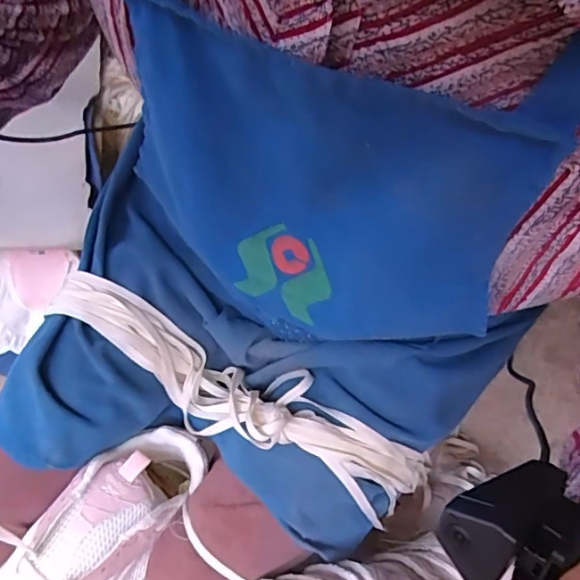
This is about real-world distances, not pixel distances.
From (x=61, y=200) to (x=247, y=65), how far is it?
0.584m

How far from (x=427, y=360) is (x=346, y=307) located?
113mm

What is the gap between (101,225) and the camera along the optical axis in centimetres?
46.5

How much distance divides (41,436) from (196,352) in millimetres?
141

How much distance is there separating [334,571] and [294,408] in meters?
0.132

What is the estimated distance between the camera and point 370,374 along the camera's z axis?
0.412 meters

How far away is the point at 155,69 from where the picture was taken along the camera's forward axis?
26.4 cm

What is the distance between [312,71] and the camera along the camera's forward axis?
0.685ft

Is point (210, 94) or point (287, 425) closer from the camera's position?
point (210, 94)

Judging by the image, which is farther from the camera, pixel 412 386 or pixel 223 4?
pixel 412 386

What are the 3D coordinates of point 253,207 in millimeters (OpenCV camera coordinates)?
(-21, -49, 309)

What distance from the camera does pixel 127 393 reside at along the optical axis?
1.460 ft

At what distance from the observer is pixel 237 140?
0.890 ft

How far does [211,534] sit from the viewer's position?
0.411 meters

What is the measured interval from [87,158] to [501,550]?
2.352 ft

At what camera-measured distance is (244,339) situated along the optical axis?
451 millimetres

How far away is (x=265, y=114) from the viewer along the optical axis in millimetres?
248

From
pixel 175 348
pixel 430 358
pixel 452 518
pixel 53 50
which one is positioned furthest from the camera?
pixel 175 348

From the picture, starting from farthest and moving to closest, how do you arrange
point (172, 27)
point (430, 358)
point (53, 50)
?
point (430, 358)
point (53, 50)
point (172, 27)

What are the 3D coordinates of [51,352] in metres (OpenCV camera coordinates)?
(-0.198, 0.052, 0.436)

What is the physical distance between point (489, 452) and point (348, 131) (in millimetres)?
711

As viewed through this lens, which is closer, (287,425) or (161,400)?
(287,425)

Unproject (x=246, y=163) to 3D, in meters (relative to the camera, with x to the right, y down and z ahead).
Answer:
(-0.023, -0.068, 0.281)
